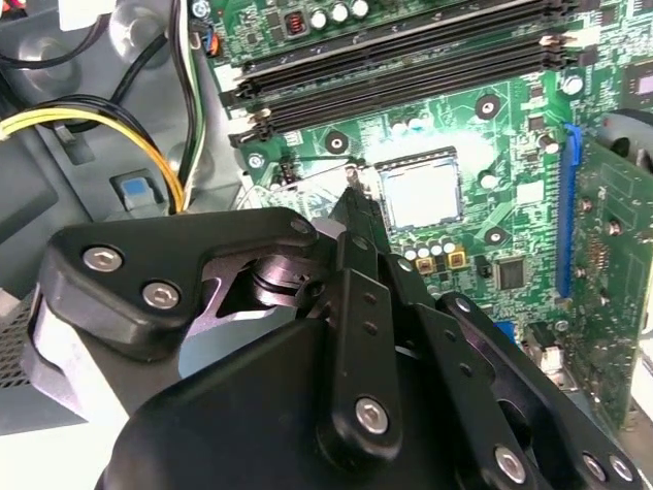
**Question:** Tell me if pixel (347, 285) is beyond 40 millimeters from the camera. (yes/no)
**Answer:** yes

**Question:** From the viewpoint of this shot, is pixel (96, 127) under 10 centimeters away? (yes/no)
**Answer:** no

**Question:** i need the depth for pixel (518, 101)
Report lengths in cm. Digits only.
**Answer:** 19.6

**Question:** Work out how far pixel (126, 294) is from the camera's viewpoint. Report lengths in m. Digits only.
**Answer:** 0.069

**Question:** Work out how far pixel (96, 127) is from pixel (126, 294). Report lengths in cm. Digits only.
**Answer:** 19.2

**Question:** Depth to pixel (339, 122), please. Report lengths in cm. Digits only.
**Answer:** 20.4

